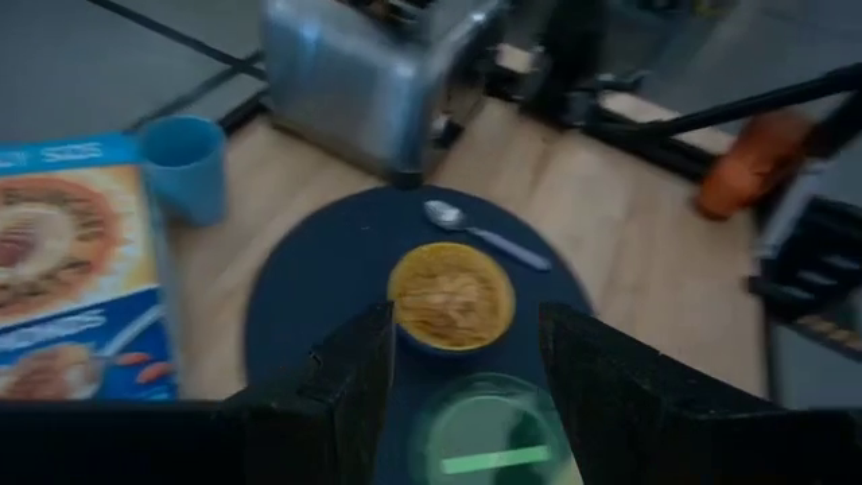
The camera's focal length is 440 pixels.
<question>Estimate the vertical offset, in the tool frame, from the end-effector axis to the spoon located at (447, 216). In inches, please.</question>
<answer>down 3.8 inches</answer>
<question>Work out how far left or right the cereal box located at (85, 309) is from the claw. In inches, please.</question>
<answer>left 11.9 inches</answer>
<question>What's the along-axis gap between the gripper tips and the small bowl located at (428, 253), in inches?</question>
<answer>~13.1 inches</answer>
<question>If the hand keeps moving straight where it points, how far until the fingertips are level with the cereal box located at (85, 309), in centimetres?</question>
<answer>~22.2 centimetres</answer>
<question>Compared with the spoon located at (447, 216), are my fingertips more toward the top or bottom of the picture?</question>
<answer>bottom</answer>
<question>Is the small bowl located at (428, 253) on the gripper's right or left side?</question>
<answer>left</answer>
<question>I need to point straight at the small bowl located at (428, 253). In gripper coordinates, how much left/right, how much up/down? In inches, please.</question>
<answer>left 0.7 inches, then down 4.3 inches</answer>
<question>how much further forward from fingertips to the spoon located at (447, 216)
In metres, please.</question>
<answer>~0.432 metres</answer>
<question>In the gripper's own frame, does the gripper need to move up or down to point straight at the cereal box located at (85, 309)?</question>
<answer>down</answer>
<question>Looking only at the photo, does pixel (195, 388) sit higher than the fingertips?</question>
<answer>no</answer>
